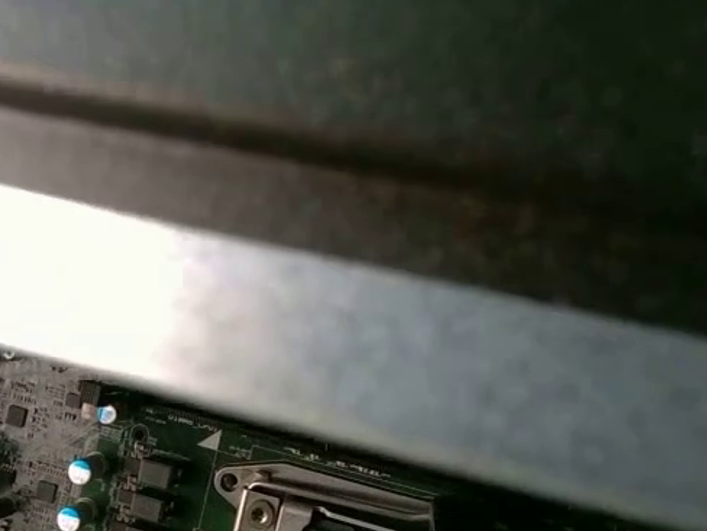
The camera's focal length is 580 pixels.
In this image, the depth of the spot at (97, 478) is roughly 17.3 centimeters.
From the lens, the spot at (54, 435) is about 17.8 centimeters away.
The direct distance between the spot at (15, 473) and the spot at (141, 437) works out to 4.6 centimeters.
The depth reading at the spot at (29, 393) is 18.1 centimeters.
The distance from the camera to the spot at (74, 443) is 17.7 centimeters.
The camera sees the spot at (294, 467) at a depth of 16.6 centimeters.
